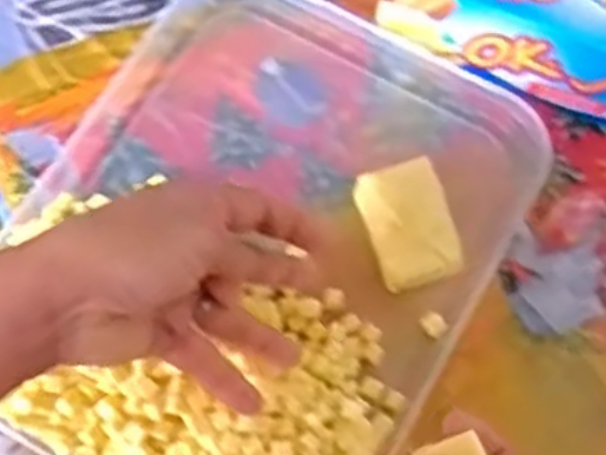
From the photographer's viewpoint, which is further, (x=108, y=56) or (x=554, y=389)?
(x=108, y=56)

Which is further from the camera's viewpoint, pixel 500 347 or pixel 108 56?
pixel 108 56

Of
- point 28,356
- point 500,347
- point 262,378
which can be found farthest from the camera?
point 500,347

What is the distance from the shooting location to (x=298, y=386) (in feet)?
1.580

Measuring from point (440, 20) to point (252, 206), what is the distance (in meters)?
0.191

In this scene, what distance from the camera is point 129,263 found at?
371 millimetres

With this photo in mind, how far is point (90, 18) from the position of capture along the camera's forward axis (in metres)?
0.596

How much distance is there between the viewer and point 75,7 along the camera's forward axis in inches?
23.43

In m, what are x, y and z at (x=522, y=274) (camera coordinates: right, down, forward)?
(0.122, 0.027, 0.546)

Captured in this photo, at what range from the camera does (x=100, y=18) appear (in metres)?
0.598

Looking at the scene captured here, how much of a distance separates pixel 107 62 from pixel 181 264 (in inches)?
9.30

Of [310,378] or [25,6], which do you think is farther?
[25,6]

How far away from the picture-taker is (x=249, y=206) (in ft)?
1.444

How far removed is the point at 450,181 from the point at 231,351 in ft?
0.597

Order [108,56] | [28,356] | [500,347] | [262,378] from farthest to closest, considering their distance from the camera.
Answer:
[108,56]
[500,347]
[262,378]
[28,356]

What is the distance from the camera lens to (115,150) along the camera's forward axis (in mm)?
552

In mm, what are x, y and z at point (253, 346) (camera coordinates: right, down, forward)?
(-23, 56, 450)

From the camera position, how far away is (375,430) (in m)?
0.488

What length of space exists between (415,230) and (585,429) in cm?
13.9

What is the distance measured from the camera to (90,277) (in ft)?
1.203

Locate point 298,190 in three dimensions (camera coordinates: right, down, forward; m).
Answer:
(-0.003, -0.021, 0.550)

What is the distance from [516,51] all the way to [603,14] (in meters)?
0.049

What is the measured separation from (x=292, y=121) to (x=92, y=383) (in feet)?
0.651
